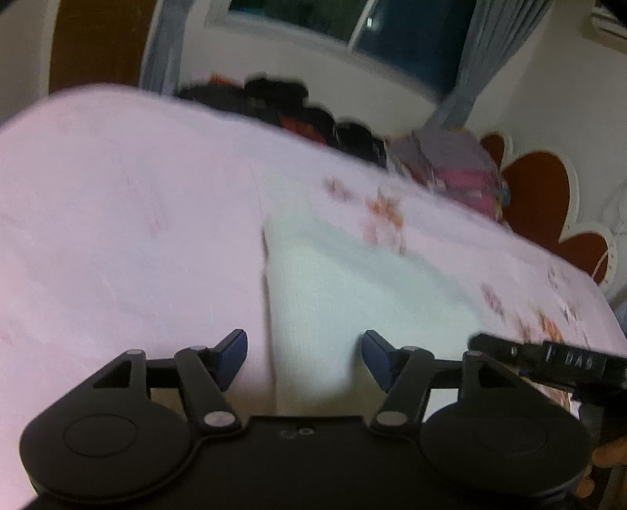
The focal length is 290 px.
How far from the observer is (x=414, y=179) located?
1.346 meters

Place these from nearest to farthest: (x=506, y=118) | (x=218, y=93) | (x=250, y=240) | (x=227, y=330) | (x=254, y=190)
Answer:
(x=227, y=330) < (x=250, y=240) < (x=254, y=190) < (x=218, y=93) < (x=506, y=118)

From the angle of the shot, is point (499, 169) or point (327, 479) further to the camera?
point (499, 169)

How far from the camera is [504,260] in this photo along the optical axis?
49.0cm

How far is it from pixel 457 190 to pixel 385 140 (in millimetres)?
644

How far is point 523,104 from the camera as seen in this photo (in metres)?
1.377

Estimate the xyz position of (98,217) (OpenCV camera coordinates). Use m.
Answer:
(-0.187, -0.045, 0.212)

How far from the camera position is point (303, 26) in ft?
4.268

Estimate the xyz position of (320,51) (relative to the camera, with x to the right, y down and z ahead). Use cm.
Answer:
(8.2, -129.4, 139.9)

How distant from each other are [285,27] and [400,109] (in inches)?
35.77

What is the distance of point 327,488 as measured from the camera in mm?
41

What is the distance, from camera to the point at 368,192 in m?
0.420

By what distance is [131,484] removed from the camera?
1.37 inches

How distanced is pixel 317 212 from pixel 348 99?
165.0 cm

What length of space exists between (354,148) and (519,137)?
49.28 inches

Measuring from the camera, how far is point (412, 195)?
1.605 ft

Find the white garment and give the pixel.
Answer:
(353, 297)

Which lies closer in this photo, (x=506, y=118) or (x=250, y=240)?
(x=250, y=240)
